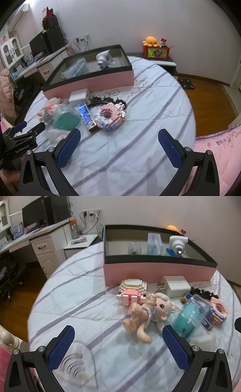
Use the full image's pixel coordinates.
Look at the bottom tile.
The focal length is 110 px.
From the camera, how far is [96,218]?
3.345 ft

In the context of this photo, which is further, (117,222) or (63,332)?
(117,222)

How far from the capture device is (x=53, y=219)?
2.397ft

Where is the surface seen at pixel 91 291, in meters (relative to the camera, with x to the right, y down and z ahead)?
(-0.049, -0.004, 0.178)

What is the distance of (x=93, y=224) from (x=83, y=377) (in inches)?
55.44

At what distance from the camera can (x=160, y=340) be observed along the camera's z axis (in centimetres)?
12.5

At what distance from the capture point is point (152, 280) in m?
0.193

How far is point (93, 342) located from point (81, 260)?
205 millimetres

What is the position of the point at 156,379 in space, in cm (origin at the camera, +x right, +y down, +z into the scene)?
(4.4, 10.1, 8.9)

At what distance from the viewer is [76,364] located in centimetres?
9.9

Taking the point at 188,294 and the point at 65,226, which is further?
the point at 65,226

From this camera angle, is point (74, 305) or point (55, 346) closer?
point (55, 346)

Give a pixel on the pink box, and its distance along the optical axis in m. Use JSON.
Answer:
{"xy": [154, 271], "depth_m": 0.179}

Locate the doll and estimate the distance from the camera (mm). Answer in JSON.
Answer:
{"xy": [147, 314], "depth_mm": 114}

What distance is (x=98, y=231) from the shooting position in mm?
1139

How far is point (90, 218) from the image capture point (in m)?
1.014

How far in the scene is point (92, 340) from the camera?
0.402ft

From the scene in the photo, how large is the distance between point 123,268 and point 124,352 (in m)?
0.123

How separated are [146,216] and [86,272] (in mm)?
1213
